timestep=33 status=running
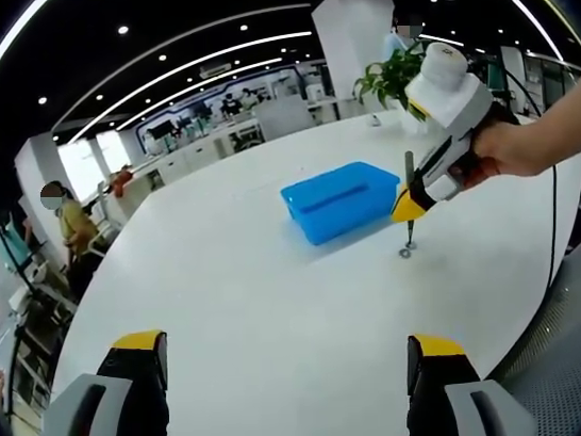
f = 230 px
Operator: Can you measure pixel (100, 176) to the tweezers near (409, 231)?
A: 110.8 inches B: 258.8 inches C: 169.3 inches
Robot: B
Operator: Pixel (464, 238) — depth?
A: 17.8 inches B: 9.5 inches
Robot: B
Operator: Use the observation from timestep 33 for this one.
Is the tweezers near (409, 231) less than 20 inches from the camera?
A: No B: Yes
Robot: B
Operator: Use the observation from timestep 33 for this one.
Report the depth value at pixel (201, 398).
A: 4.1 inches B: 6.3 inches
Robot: B
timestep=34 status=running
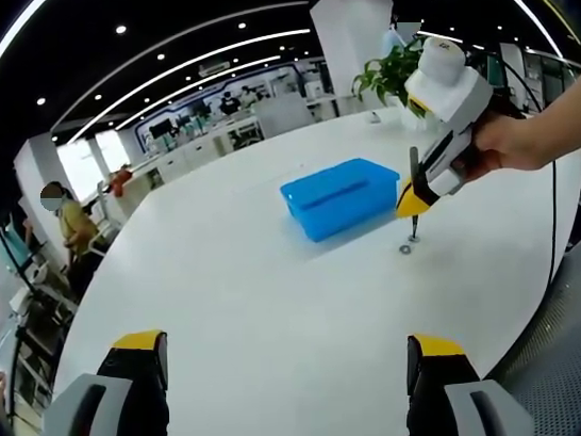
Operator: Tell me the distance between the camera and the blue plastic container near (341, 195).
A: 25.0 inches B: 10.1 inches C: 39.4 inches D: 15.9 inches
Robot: D
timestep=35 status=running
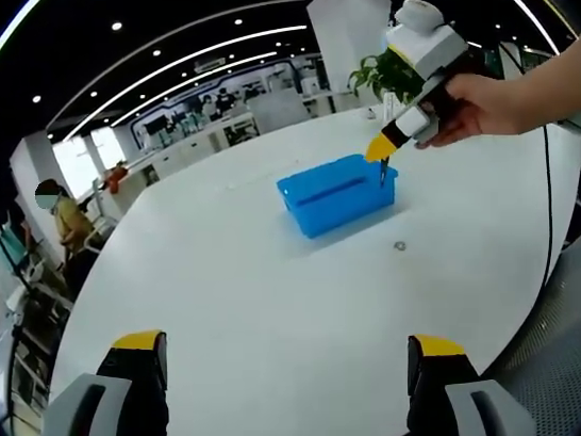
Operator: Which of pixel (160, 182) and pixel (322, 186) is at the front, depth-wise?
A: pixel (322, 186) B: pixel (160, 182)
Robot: A
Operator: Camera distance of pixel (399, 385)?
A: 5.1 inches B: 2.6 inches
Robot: A
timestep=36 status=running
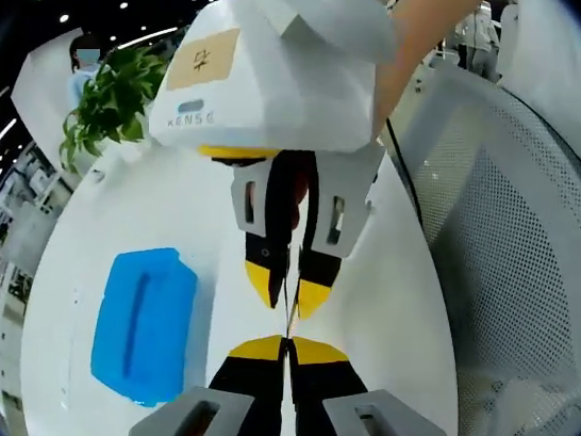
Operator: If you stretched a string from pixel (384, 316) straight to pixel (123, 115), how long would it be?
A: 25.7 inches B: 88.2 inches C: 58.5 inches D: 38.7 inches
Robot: A
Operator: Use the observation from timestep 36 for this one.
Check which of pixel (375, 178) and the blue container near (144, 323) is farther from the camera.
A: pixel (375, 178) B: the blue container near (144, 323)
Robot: B
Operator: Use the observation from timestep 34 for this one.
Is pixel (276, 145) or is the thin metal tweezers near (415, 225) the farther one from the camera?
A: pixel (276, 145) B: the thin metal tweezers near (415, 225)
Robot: A
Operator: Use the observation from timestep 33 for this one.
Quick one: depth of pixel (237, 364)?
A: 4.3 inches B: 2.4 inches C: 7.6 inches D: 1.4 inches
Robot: C
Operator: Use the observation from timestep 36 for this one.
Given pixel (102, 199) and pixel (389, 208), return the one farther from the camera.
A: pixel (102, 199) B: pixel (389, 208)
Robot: A
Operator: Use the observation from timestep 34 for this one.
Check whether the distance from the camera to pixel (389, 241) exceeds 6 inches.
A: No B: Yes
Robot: B
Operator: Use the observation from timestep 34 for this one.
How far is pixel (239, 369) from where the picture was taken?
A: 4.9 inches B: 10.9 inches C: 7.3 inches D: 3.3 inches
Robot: C
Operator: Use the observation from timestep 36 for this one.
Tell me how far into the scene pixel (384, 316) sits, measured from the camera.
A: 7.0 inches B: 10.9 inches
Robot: A
